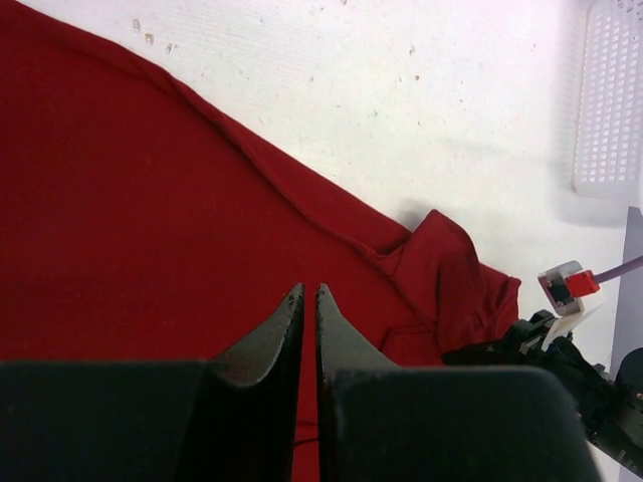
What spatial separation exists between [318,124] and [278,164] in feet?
0.189

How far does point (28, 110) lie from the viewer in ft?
0.798

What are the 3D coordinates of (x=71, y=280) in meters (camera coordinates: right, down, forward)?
(-0.173, 0.025, 0.261)

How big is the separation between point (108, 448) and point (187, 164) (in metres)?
0.292

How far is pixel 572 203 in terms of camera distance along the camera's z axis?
59.8 centimetres

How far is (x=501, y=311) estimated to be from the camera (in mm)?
511

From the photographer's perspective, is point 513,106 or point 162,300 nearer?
point 162,300

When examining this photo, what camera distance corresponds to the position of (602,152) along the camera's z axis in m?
0.546

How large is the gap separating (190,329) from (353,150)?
21.7cm

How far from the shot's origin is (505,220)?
0.512 m

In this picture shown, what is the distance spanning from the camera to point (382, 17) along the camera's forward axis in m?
0.381

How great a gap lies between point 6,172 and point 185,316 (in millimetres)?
149

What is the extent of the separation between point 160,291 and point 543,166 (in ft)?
1.706

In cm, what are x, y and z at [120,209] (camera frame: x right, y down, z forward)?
(-14.7, -2.5, 27.4)

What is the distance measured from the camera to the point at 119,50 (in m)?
0.264

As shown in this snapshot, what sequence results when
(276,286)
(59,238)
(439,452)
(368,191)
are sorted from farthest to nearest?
(368,191) > (276,286) > (59,238) > (439,452)

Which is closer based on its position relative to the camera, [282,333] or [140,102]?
[282,333]

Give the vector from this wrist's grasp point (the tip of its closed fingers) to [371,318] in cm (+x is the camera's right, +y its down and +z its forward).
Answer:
(5.2, 5.2, 25.3)

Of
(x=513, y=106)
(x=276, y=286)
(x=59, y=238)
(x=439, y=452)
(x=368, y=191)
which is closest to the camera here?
(x=439, y=452)

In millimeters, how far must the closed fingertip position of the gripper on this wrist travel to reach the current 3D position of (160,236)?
185

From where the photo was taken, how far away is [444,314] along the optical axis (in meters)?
0.432

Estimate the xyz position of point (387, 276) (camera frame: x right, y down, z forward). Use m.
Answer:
(0.061, 0.033, 0.401)

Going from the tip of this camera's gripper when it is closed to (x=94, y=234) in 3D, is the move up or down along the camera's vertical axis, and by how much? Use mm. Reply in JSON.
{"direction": "up", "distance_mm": 31}

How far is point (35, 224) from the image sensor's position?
0.248 metres

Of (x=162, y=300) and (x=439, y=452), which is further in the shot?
(x=162, y=300)

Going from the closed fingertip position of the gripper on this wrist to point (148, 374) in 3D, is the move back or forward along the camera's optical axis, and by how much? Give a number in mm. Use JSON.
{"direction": "back", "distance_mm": 116}

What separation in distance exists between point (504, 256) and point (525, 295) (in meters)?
0.082
